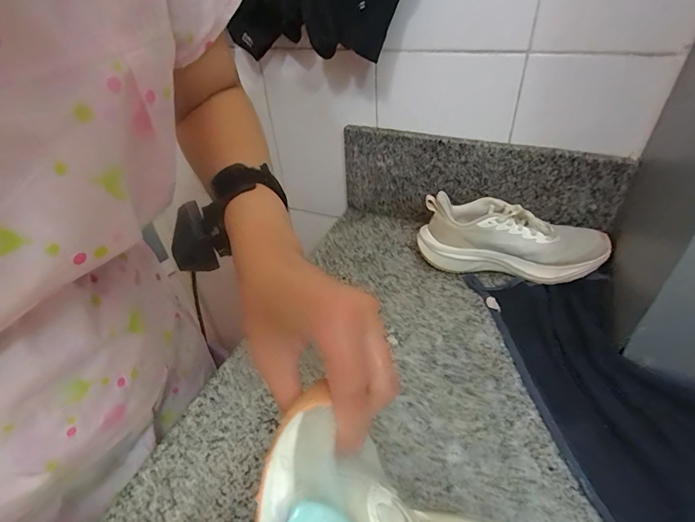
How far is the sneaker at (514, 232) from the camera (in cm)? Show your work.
Edges: (421, 228), (611, 254)
True size across the line of sight ≈ 27.0 cm
Apparent size = √((611 − 421)² + (254 − 228)²) = 192 px
Focal length ≈ 380 px
Depth = focal length × true size / apparent size = 380 × 27.0 / 192 = 53.4 cm
